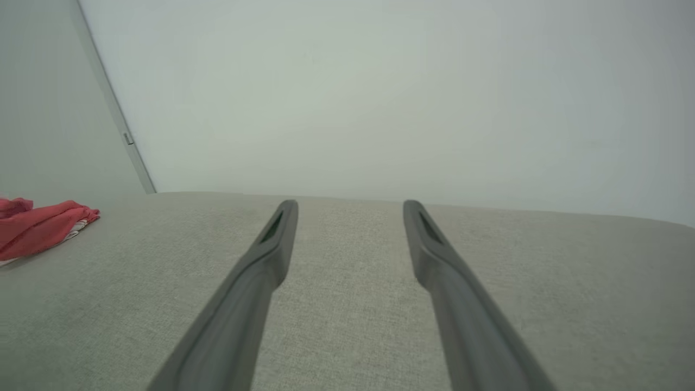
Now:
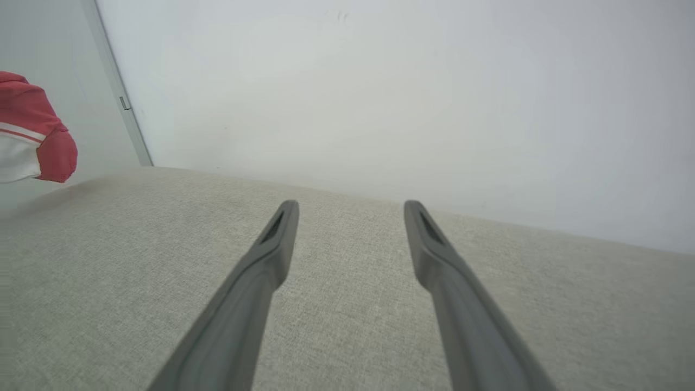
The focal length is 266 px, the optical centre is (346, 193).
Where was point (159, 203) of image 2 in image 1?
[187, 218]
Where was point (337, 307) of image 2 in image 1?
[338, 265]
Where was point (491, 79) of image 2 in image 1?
[435, 99]
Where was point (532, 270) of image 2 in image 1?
[466, 232]
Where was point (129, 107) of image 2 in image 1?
[132, 142]
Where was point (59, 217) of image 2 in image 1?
[106, 237]
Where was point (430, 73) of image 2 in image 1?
[390, 97]
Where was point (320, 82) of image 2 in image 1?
[304, 110]
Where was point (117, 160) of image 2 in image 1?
[124, 190]
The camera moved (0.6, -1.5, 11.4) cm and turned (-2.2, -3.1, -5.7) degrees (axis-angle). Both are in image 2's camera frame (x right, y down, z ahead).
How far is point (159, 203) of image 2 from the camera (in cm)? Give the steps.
Same point in image 1: (187, 218)
Lens distortion: small
Without the rotation = (187, 218) rotated by (2.2, 3.1, 5.7) degrees = (205, 192)
Parallax in x = 205 - 159 = 46 px
Pixels from centre = 205 - 346 = -141 px
Depth = (focal length * move right - pixels from centre * move ahead) / parallax = (266 * 0.6 - (-141) * 11.4) / 46 = (159.6 - (-1607.4)) / 46 = 1767 / 46 = 38.4 cm
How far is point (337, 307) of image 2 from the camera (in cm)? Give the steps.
Same point in image 1: (338, 265)
Lens distortion: small
Without the rotation = (338, 265) rotated by (2.2, 3.1, 5.7) degrees = (346, 254)
Parallax in y = 254 - 307 = -53 px
Pixels from centre = 254 - 193 = 61 px
Depth = (focal length * move down - pixels from centre * move ahead) / parallax = (266 * (-1.5) - 61 * 11.4) / (-53) = (-399 - 695.4) / (-53) = -1094.4 / (-53) = 20.6 cm
